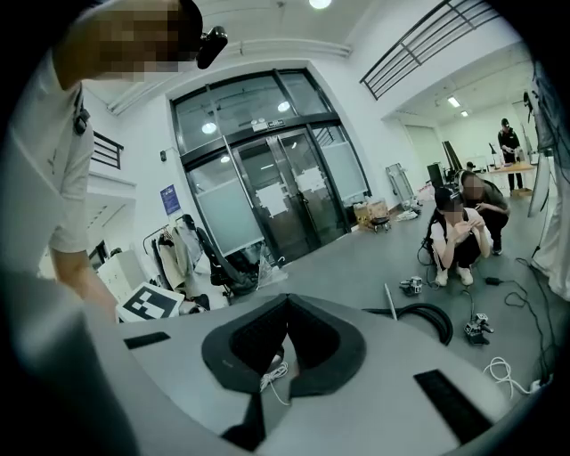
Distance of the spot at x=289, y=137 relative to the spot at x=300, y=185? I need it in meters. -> 1.02
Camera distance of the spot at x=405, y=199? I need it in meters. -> 2.55
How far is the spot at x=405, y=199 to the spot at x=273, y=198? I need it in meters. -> 3.07
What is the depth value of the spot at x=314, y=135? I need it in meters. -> 2.45
